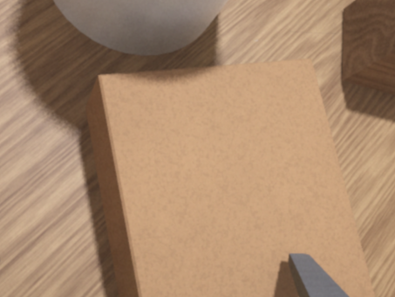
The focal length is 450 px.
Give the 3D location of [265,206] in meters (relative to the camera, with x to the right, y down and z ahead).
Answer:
(0.024, 0.021, 0.159)

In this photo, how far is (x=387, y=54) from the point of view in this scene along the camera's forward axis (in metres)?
0.20

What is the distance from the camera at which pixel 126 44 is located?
0.610ft

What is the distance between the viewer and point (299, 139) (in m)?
0.17

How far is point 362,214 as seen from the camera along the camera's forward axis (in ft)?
0.72

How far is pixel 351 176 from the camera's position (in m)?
0.22

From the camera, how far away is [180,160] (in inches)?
5.95

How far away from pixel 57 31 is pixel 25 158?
2.19 inches

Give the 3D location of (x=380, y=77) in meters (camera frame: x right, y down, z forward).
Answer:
(0.090, -0.035, 0.223)

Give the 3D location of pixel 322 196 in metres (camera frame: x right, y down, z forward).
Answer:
(0.047, 0.018, 0.168)

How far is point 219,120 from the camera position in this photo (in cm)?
16.0

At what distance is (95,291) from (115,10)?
105 mm

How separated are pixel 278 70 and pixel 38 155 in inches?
3.89

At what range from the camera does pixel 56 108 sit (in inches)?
7.00

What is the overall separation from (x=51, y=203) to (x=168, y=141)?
55 mm

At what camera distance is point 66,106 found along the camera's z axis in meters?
0.18
